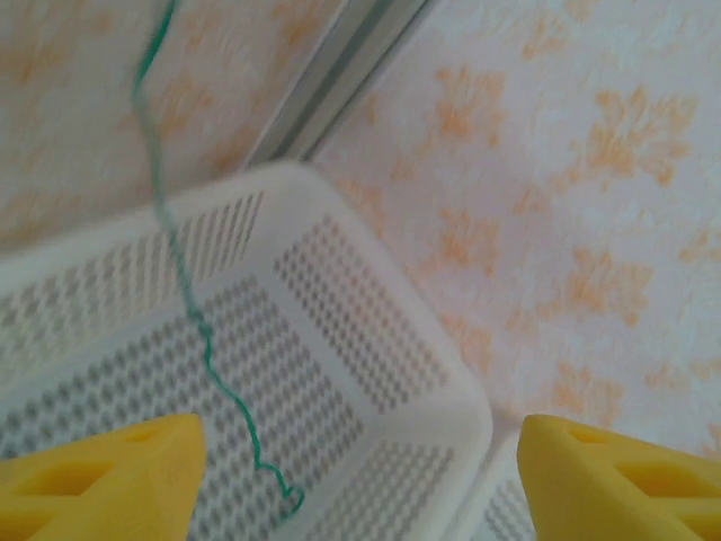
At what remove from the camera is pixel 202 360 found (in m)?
0.336

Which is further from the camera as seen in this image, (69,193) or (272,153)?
(272,153)

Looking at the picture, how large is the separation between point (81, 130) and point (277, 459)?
0.257 metres

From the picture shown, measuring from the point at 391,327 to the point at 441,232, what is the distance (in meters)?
0.086

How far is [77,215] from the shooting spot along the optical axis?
256 mm

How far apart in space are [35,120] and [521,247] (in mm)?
274

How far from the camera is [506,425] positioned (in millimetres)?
362

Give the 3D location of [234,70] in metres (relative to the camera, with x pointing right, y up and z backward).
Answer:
(-0.065, 0.109, -0.240)

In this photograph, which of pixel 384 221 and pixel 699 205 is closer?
pixel 699 205

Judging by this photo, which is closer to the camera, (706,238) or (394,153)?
(706,238)

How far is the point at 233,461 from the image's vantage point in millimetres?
319

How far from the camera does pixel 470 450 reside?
319mm

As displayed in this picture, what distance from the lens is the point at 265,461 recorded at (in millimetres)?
330

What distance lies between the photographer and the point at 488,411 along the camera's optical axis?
0.340 meters

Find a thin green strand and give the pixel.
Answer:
[201,329]

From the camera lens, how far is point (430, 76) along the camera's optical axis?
282 mm

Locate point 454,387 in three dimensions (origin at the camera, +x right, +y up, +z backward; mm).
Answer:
(78, -90, -345)

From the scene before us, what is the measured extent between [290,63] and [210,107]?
0.057m
